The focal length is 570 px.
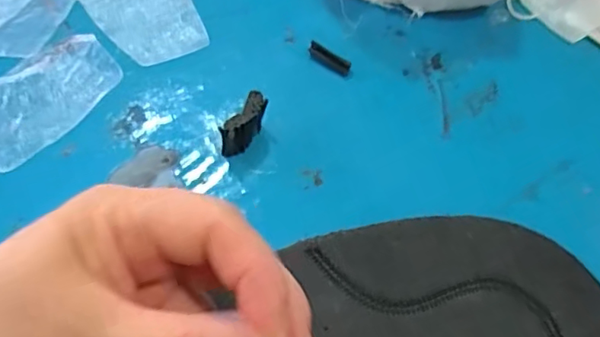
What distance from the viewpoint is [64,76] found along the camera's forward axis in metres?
0.31

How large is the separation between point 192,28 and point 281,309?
218 millimetres

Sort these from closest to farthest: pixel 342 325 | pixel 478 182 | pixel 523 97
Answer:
pixel 342 325
pixel 478 182
pixel 523 97

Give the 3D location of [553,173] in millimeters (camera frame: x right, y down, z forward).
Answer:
(130, 2, 296)

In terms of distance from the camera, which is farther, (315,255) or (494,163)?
(494,163)

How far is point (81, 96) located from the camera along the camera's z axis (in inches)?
12.12

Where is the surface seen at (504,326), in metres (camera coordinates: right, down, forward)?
(0.088, 0.068, 0.249)

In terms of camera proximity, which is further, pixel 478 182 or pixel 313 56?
pixel 313 56

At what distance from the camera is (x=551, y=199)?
0.29 metres

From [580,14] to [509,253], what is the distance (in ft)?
0.53

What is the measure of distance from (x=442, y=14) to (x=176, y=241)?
23.5 centimetres

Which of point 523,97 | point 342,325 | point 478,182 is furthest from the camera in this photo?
point 523,97

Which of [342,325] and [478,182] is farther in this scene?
[478,182]

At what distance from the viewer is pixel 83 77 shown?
315 mm

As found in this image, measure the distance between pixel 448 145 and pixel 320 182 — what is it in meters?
0.07

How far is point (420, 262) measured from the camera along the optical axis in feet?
0.86

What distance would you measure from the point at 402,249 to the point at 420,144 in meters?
0.06

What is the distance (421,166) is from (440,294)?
0.07m

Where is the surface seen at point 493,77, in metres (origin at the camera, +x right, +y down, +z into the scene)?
(0.109, -0.051, 0.324)

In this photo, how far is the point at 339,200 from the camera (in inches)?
11.10

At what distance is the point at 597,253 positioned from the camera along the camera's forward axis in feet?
0.89

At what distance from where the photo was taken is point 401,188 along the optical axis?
28.6 cm

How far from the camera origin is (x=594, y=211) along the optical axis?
28.5cm
